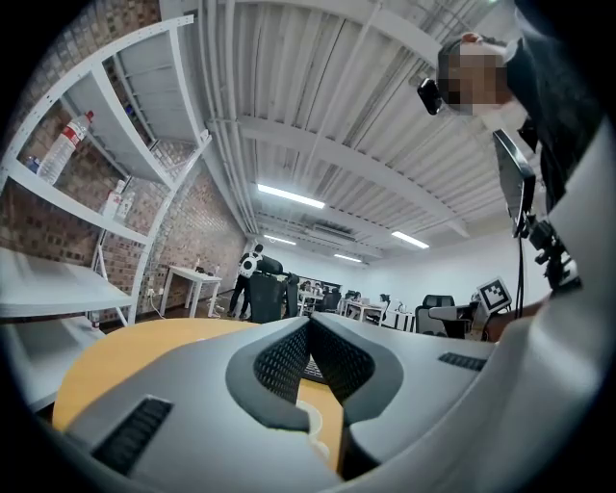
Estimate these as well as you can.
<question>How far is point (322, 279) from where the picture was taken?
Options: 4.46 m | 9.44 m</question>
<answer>4.46 m</answer>
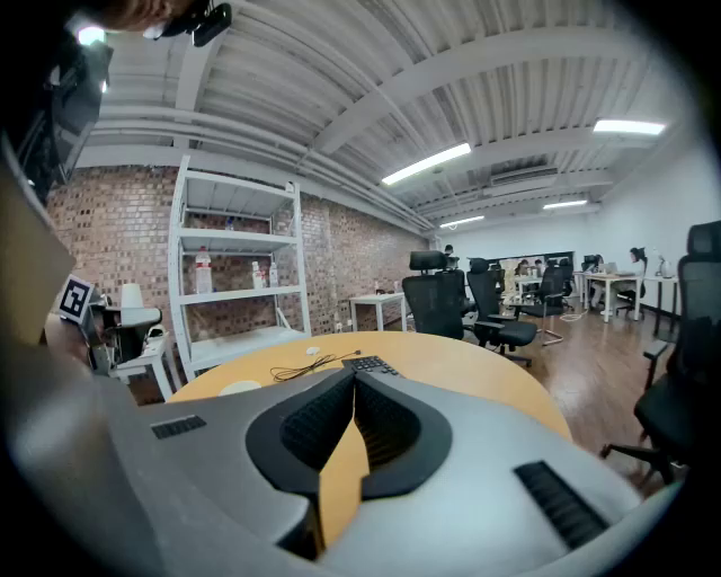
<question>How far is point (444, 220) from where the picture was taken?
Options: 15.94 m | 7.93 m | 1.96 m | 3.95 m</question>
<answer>3.95 m</answer>
